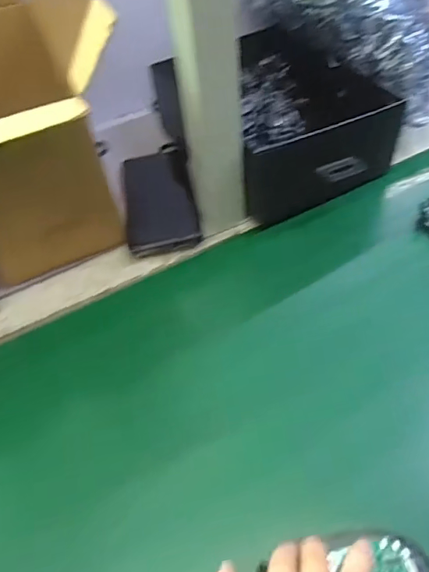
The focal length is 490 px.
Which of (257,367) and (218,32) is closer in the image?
(218,32)

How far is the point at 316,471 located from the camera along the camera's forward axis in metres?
0.508

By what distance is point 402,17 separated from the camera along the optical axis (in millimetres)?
550

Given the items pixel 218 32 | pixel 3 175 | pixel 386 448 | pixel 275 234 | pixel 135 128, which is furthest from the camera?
pixel 135 128

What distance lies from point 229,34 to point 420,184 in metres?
0.324

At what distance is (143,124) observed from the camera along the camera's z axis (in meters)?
0.665

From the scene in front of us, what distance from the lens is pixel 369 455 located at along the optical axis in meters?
0.489

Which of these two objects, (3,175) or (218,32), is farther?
(3,175)

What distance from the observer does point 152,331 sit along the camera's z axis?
538 mm

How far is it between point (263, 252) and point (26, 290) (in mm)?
245

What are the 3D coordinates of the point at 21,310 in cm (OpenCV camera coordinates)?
(-18.4, 2.3, 47.6)

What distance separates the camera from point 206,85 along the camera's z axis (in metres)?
0.391

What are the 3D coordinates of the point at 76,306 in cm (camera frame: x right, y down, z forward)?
(-13.2, 2.0, 47.7)

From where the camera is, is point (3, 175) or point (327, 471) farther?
point (327, 471)

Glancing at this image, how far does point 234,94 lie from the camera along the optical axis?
0.402 metres

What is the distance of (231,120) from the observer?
42.3 centimetres

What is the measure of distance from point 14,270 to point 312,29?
0.441 metres

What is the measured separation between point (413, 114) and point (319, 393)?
0.350 meters

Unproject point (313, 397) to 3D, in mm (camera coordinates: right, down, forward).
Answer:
(106, 119, 522)

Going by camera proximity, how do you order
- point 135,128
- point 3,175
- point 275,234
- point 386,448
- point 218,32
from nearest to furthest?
point 218,32 < point 3,175 < point 386,448 < point 275,234 < point 135,128

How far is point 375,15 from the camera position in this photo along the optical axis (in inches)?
21.62

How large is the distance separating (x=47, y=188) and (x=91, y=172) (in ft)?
0.138

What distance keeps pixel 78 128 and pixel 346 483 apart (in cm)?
42.5
